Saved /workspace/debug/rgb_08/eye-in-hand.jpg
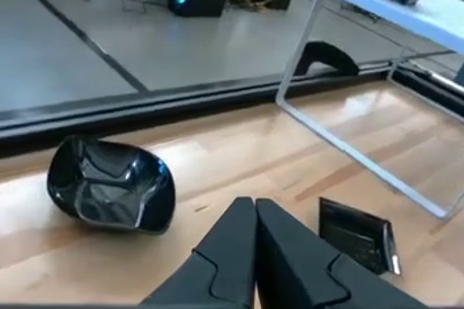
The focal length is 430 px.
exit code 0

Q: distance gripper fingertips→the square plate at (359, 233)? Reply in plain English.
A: The square plate at (359, 233) lies roughly 257 millimetres from the fingertips.
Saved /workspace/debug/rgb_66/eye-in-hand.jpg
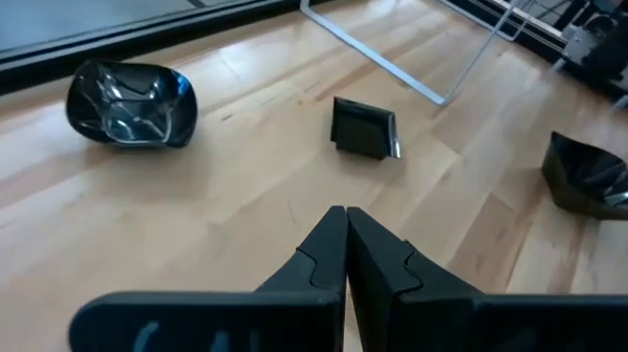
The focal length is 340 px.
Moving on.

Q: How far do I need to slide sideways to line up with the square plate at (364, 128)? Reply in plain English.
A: The left/right gap between the gripper fingers and the square plate at (364, 128) measures 32 millimetres right.
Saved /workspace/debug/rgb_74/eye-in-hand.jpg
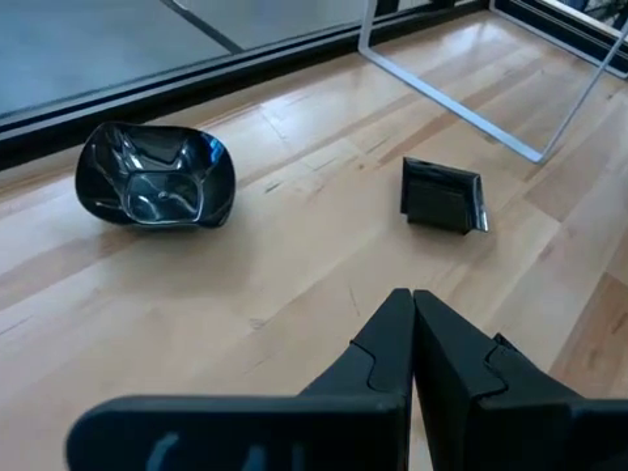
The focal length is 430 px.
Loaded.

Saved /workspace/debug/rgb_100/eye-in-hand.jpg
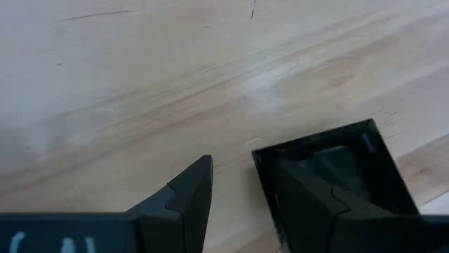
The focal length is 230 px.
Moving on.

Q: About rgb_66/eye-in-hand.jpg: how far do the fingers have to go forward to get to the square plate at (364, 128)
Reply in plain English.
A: The forward offset of the square plate at (364, 128) from the gripper's fingertips along the gripper's pointing direction is 216 millimetres.
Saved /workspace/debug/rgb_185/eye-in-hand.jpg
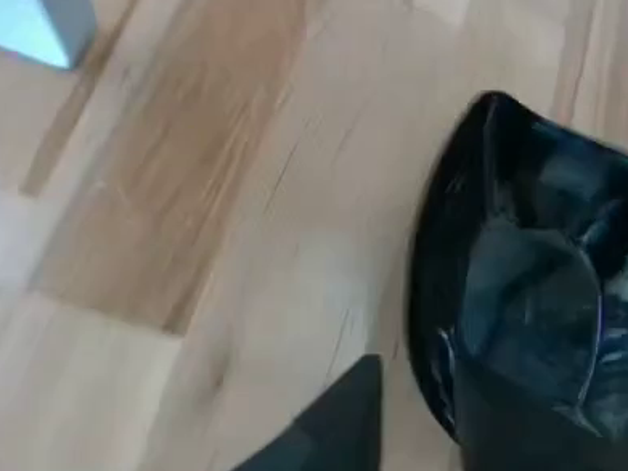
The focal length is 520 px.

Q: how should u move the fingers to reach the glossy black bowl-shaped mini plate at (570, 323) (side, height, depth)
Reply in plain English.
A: The three-part move needed to put the fingertips on the glossy black bowl-shaped mini plate at (570, 323) is 30 millimetres right, 12 millimetres up and 5 millimetres forward.
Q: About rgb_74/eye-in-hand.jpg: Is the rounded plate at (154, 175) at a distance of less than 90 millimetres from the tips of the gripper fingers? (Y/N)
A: N
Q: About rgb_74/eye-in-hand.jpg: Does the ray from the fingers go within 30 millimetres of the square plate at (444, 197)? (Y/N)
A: N
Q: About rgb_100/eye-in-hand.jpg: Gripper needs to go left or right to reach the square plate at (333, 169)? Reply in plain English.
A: To bring the tool in line with the square plate at (333, 169), nudge it right.
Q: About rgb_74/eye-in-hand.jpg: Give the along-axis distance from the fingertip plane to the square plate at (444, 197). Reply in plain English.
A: Looking down the gripper's axis, the fingertips are behind the square plate at (444, 197) by 213 millimetres.
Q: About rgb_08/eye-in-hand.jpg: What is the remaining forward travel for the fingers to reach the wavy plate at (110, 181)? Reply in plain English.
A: The axial distance from the jaws to the wavy plate at (110, 181) is 175 millimetres.
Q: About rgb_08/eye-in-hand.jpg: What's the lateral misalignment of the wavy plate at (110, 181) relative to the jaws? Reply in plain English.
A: The TCP must translate sideways to align with the wavy plate at (110, 181), by 87 millimetres left.
